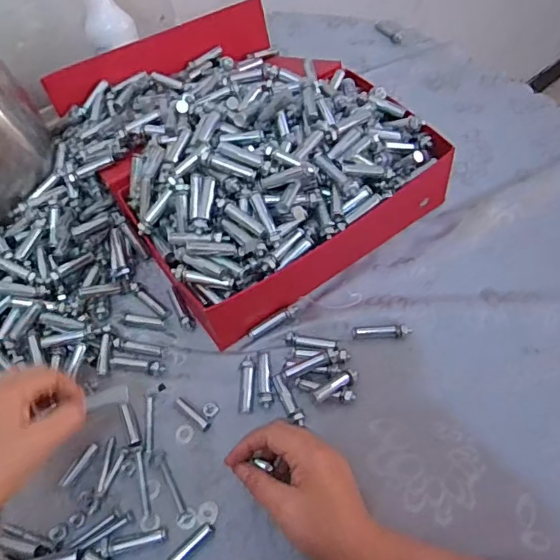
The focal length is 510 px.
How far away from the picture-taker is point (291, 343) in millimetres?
489

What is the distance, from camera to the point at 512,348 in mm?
464

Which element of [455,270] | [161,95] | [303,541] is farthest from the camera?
[161,95]

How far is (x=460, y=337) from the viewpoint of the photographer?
1.562 feet

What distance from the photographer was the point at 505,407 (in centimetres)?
43.5

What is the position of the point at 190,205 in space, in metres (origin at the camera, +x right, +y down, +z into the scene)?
(-0.081, -0.067, 0.470)

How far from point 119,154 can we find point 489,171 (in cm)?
41.6

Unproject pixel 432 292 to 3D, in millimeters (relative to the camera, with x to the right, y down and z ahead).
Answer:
(152, 13, 502)

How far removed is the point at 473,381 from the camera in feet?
1.481

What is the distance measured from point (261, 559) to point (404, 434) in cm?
15.5

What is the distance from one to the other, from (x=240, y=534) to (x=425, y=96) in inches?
22.06

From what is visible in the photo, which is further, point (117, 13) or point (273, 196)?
point (117, 13)

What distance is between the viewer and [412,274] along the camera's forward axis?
0.517 m

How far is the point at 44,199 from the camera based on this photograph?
56.0 centimetres

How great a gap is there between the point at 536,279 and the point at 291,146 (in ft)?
0.898

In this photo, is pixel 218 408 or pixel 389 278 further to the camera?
pixel 389 278

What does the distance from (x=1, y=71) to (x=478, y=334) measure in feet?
1.739

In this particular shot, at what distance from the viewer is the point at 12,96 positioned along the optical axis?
1.769ft

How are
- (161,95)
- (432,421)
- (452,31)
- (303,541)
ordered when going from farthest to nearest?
(452,31), (161,95), (432,421), (303,541)

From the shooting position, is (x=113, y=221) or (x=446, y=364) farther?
(x=113, y=221)

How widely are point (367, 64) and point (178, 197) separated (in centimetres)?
39.6

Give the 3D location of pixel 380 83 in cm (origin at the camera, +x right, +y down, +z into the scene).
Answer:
(13.7, -26.6, 69.8)

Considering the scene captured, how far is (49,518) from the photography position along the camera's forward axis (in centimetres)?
44.7
